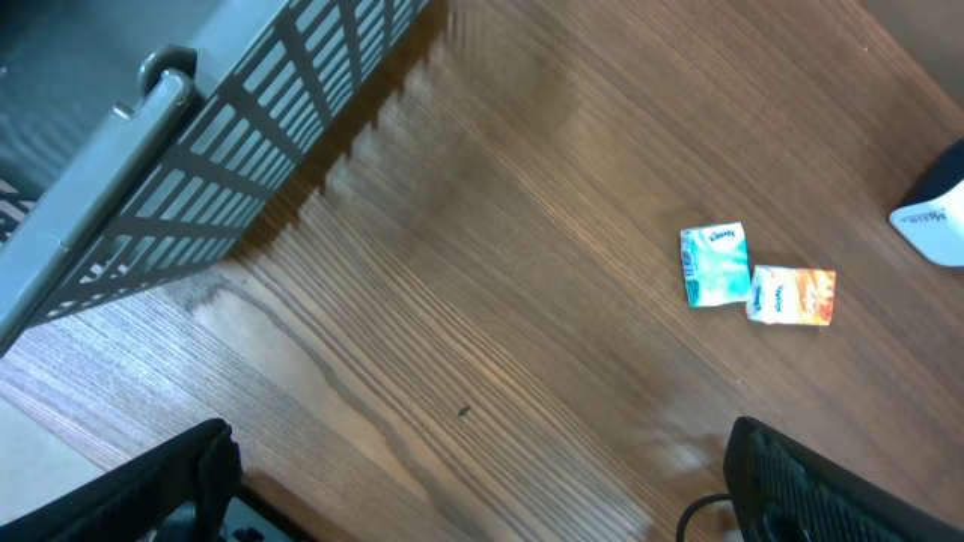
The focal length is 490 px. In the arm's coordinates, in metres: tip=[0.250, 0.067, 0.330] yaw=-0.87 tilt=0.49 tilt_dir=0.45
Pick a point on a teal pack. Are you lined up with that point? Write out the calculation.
Teal pack: at (714, 253)
Spot straight below the gripper: (432, 315)
Error right in the picture: about 0.251 m
Error up in the picture: about 0.057 m
Picture right, in the arm's axes = (cos(yaw), sin(yaw)) = (cos(-0.87), sin(-0.87)) = (0.645, -0.764)
Picture up, in the arm's axes = (-sin(yaw), cos(yaw)) = (0.764, 0.645)
Move = error right * picture right + error up * picture up = 0.251 * (0.645, -0.764) + 0.057 * (0.764, 0.645) = (0.205, -0.155) m
Goal = tip + move = (0.250, 0.067) + (0.205, -0.155) = (0.455, -0.088) m
Distance to move = sqrt(0.205^2 + (-0.155)^2) = 0.257 m
Lined up (within 0.02 m)? 0.257 >= 0.02, so no
